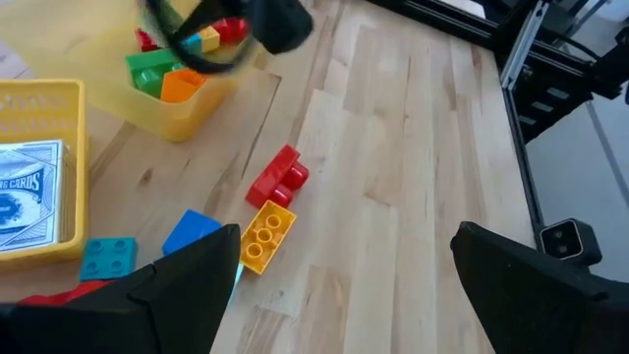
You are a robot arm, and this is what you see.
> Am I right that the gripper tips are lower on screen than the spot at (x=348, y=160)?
yes
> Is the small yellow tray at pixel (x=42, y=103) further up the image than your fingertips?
yes
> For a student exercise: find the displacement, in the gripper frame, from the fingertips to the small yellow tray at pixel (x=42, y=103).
24.6 cm to the left, 2.5 cm up and 17.8 cm forward
